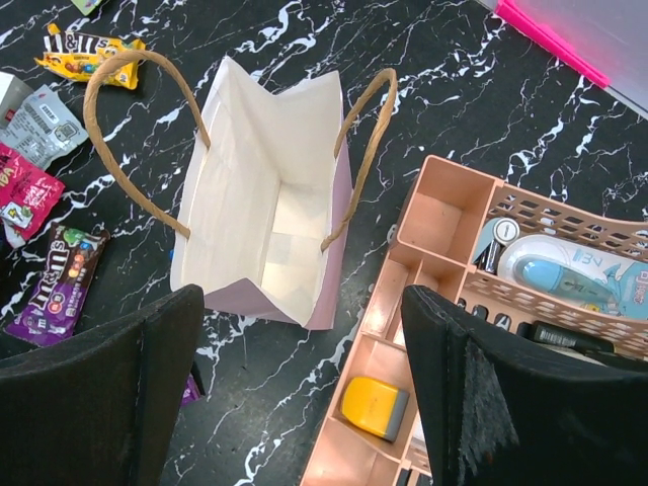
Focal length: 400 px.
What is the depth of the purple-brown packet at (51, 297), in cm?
39.7
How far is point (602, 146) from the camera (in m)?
0.437
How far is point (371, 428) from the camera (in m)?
0.333
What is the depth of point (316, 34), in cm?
47.4
